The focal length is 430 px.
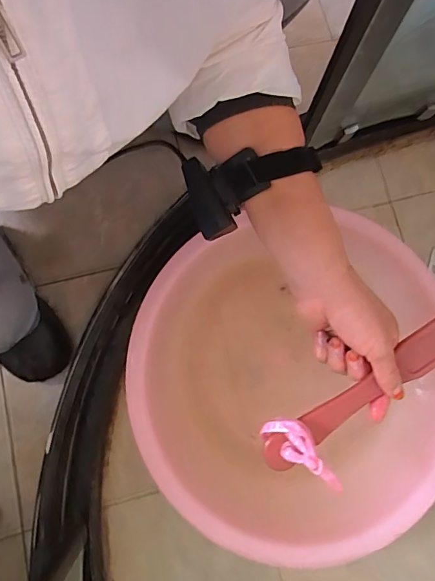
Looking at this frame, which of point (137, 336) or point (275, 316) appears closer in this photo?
point (137, 336)

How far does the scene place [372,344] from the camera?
13.35 inches

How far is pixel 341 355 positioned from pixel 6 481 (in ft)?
1.554

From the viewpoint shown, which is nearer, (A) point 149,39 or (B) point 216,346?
(A) point 149,39

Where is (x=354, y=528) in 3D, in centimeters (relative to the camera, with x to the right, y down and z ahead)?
(15.6, 26.6, 51.9)

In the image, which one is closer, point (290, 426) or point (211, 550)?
point (290, 426)

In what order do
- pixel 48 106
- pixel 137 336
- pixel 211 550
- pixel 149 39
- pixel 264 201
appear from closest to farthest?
1. pixel 48 106
2. pixel 149 39
3. pixel 264 201
4. pixel 137 336
5. pixel 211 550

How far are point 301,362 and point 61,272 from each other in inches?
14.34

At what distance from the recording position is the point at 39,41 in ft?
0.557

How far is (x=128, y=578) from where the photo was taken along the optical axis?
59.8cm

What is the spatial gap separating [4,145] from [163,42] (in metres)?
0.104

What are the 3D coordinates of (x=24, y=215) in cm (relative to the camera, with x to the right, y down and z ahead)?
(-27.9, -11.2, 64.2)

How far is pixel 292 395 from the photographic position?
61.1 centimetres

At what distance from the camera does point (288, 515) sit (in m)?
0.554

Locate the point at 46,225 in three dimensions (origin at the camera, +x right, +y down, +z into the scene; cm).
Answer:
(-24.9, -9.8, 64.7)

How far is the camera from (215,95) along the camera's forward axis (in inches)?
11.90

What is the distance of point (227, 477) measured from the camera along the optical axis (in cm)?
58.0

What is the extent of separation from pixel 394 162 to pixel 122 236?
1.400 ft

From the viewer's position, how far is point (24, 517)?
23.89 inches

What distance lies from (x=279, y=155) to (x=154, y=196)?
34.0 cm

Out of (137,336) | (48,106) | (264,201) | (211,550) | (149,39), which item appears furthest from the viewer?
(211,550)

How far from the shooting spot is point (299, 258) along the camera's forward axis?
340mm

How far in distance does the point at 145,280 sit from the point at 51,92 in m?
0.403
